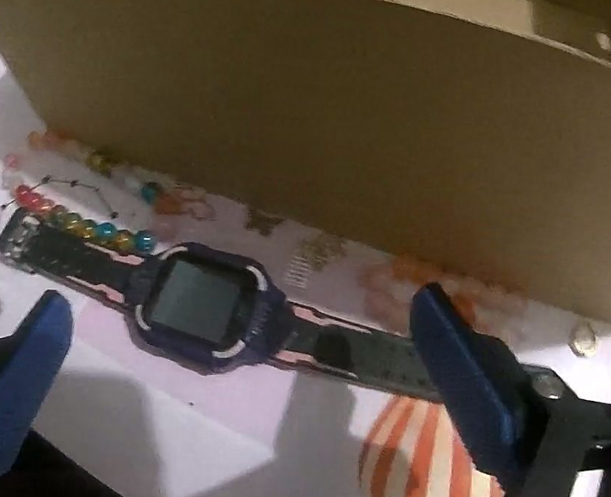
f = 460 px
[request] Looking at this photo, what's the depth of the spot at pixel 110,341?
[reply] About 169 millimetres
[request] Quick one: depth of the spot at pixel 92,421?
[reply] About 154 millimetres
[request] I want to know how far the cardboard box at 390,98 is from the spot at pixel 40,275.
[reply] About 164 millimetres
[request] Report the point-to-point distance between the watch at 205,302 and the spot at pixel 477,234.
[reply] About 96 millimetres
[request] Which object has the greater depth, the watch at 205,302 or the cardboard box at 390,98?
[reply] The watch
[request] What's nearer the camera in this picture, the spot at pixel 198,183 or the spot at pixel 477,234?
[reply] The spot at pixel 477,234
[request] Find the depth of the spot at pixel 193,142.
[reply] About 164 millimetres
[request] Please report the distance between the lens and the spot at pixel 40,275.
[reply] About 179 millimetres
